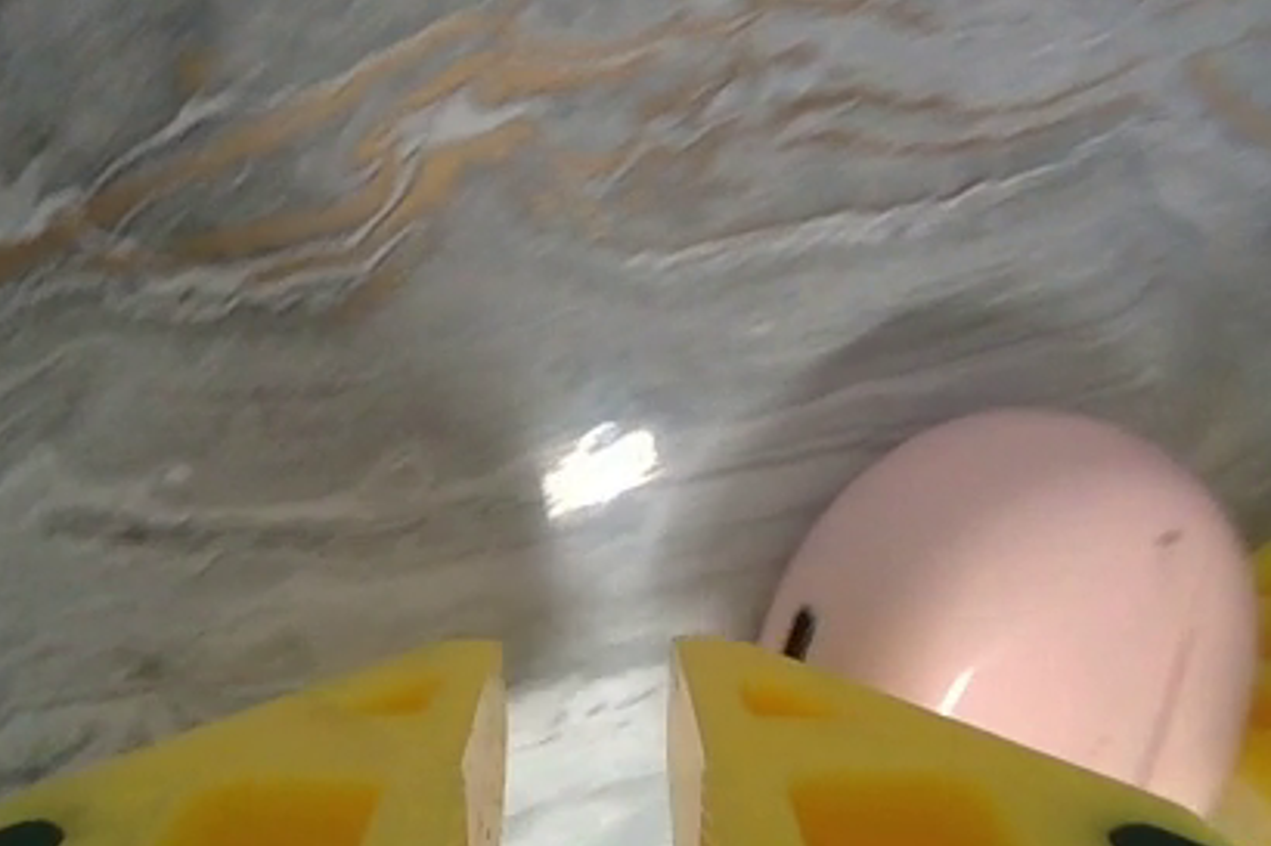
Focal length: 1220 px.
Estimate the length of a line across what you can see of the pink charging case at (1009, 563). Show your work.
Physical size ≈ 4.2 cm
Edges: (842, 499), (1253, 657)
Size in pixels = √((1253 − 842)² + (657 − 499)²) = 440 px
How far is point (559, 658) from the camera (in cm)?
10.3
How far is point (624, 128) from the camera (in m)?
0.10
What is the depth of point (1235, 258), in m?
0.13
